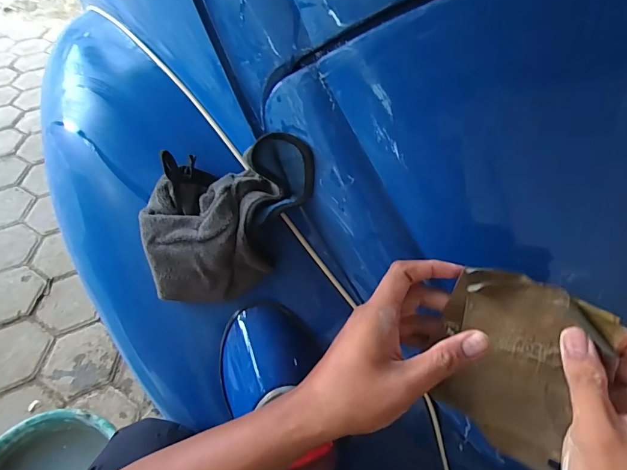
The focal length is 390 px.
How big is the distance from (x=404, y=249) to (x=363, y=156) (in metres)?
0.111

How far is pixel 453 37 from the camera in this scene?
1.223 ft

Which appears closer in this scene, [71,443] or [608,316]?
[608,316]

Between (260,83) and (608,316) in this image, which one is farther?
(260,83)

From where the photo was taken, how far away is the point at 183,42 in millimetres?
441

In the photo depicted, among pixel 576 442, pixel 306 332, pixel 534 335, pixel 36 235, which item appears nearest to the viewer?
pixel 576 442

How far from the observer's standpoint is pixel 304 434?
31.1 cm

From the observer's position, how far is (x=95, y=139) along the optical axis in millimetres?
474

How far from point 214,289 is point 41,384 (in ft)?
2.840

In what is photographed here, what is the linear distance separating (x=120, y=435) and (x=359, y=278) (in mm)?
337

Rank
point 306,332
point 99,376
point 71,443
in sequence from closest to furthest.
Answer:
point 306,332
point 71,443
point 99,376

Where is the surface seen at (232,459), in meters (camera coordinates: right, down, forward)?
(-0.067, 0.184, 0.314)

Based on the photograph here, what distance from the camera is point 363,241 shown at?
42.7cm

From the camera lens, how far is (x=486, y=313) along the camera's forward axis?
0.352 m

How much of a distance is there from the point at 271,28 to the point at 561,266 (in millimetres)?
423

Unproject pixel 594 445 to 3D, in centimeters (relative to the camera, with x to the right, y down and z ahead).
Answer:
(19.6, 14.7, 27.4)

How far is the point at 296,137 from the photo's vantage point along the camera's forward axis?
0.407 m

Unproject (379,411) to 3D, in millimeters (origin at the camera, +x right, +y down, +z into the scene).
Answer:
(50, 136, 298)

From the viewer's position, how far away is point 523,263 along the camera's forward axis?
0.476 m

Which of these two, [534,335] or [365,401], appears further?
[534,335]

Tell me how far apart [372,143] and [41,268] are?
1207mm

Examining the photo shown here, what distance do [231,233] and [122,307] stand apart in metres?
0.195

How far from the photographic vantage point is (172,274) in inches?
16.63
